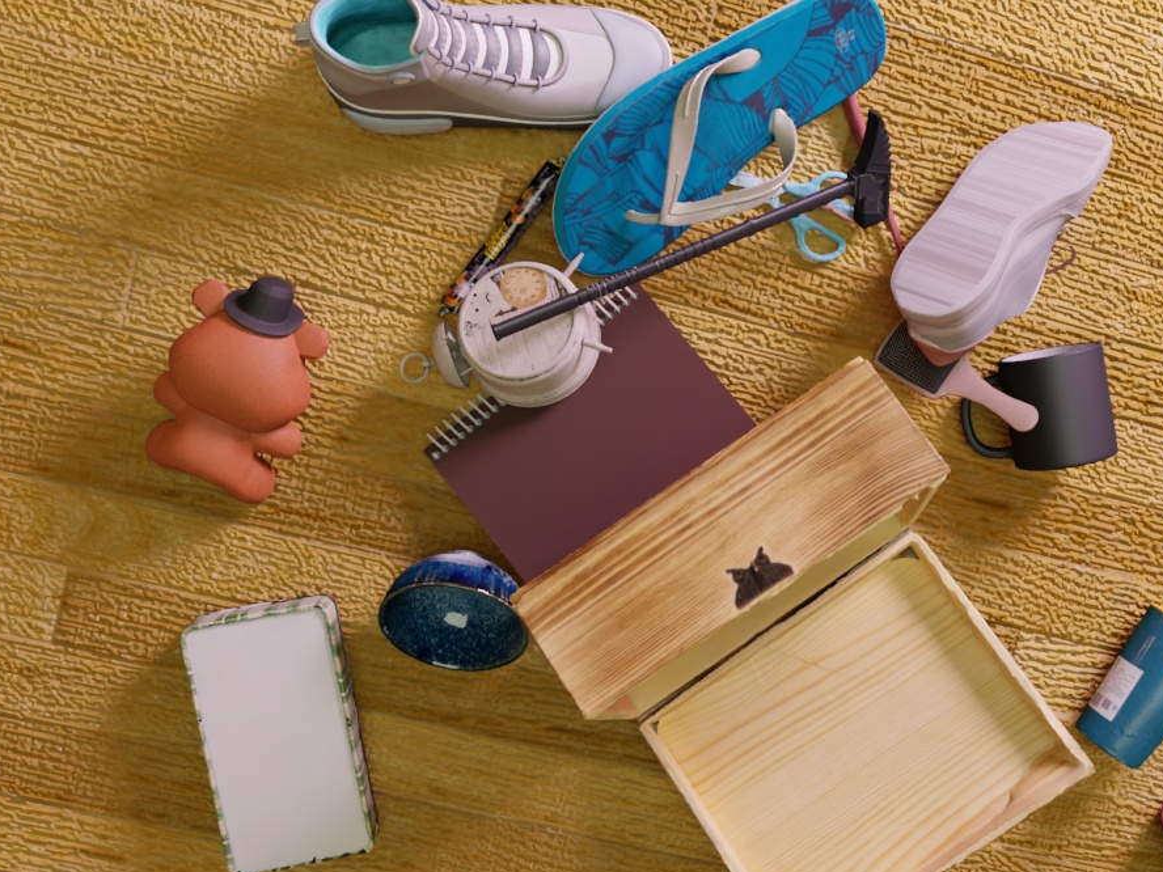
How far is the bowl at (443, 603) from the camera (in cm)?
91.3
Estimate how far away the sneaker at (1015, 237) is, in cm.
92.7
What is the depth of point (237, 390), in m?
0.82
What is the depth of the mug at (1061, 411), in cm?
94.9
